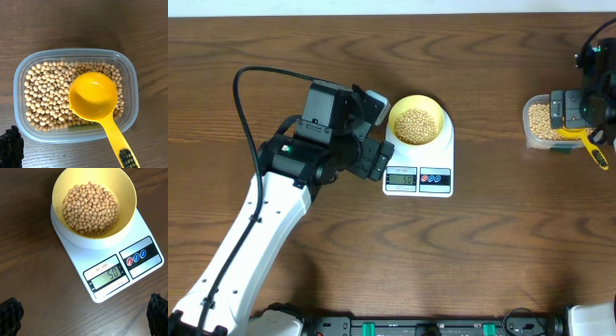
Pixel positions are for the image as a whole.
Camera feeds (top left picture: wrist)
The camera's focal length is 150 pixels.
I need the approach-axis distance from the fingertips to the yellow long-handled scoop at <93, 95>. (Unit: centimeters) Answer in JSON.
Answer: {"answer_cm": 11.1}
